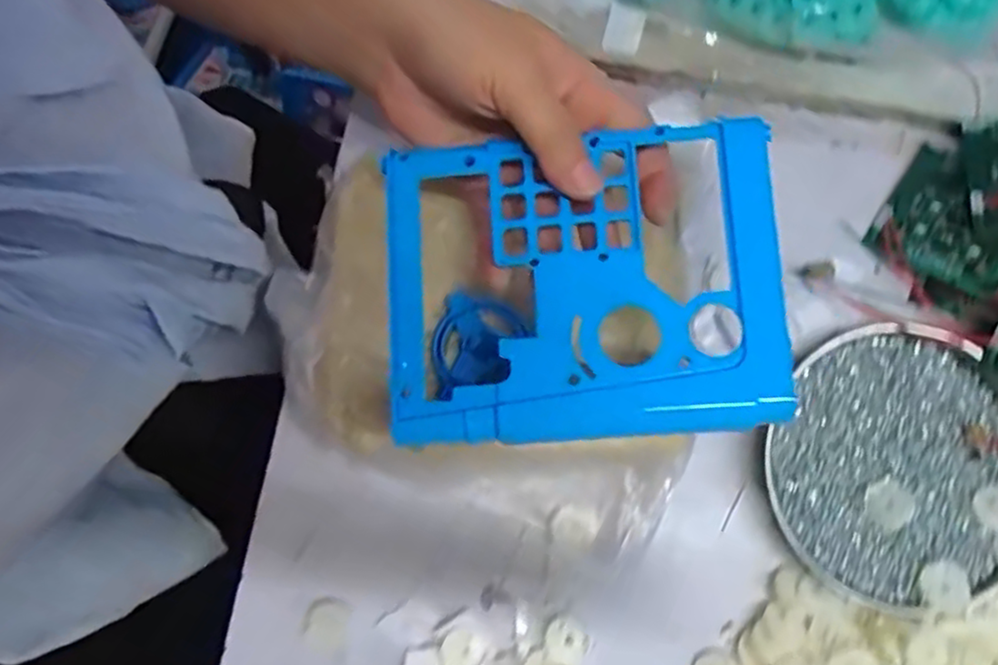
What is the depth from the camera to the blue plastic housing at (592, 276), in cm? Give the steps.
Opposite edges: (388, 286), (783, 286)
True size across the view ≈ 16.4 cm
Size in the image = 783 − 388 = 395 px
Focal length ≈ 720 px
Distance from the camera = focal length × true size ÷ size in the image = 720 × 16.4 ÷ 395 = 29.9 cm
